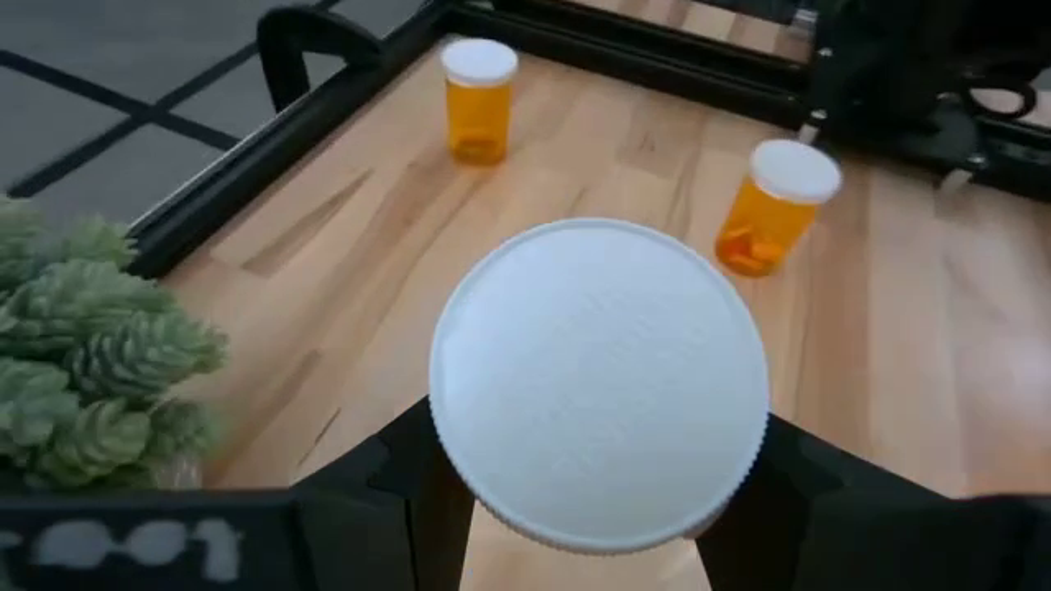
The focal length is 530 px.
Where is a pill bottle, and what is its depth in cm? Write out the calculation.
Pixel: (600, 381)
Endpoints: (429, 386), (767, 386)
Apparent size = 767 - 429 = 338 px
Actual size: about 4.4 cm
Distance = focal length * actual size / apparent size = 530 * 4.4 / 338 = 6.9 cm
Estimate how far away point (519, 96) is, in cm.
41.3
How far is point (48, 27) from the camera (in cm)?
212.2
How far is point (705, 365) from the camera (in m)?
0.070
